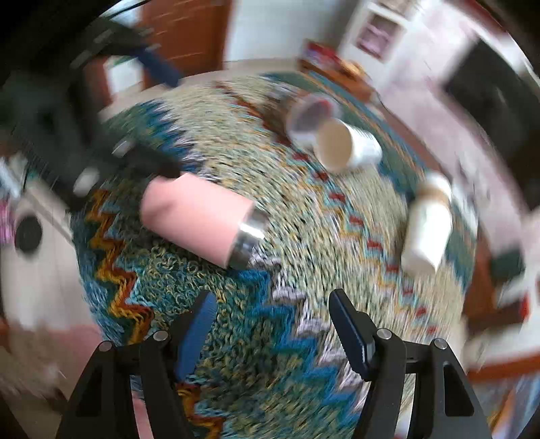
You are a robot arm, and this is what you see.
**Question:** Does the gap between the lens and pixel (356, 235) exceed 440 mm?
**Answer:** No

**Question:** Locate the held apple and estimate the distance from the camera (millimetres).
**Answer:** This photo doesn't show any held apple.

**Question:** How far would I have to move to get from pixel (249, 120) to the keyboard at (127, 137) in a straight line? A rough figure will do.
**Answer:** I don't see any keyboard in this image.

